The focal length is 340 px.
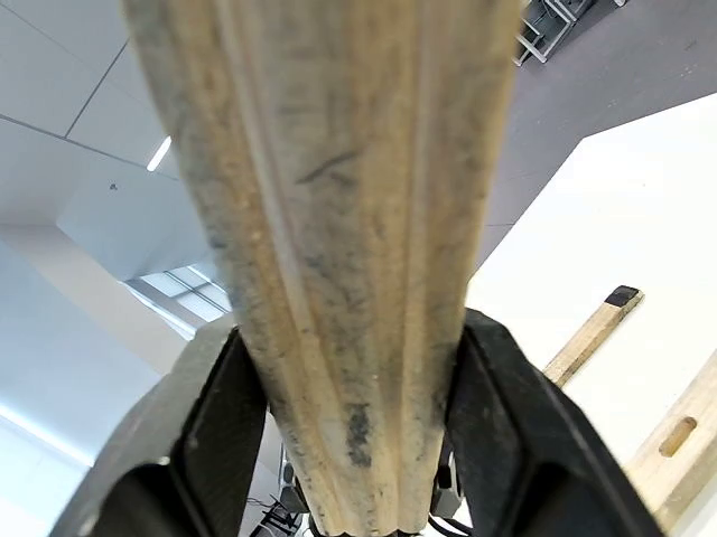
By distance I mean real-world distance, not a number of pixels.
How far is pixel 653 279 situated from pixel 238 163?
1.437ft

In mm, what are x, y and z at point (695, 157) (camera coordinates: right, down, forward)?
(396, -155, 390)

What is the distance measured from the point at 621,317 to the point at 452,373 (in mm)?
373

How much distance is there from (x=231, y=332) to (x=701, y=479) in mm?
321

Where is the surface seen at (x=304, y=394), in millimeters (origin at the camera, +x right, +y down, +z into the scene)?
(-11, 23, 74)

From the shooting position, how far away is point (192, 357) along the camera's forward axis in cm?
6.7

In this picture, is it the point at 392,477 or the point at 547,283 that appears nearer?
the point at 392,477

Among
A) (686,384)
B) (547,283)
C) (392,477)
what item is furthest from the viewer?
(547,283)

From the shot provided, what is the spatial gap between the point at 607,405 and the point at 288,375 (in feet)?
1.158

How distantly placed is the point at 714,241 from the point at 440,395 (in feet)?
1.317

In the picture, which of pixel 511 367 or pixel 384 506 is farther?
pixel 384 506

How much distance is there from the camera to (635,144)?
50.0cm

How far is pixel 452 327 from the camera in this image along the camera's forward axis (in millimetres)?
66

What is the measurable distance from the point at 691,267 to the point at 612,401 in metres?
0.148

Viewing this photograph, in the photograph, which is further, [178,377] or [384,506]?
[384,506]

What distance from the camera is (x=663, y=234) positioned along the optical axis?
0.367 m

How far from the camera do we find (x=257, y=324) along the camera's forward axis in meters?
0.063

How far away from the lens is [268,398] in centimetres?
7.9

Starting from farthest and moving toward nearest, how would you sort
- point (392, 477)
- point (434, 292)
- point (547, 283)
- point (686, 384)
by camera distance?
point (547, 283)
point (686, 384)
point (392, 477)
point (434, 292)

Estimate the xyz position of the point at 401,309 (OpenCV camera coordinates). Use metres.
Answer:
(0.008, 0.004, 0.062)

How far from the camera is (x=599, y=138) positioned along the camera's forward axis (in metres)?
0.601

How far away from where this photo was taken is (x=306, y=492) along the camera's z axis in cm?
10.1

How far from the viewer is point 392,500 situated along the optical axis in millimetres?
100
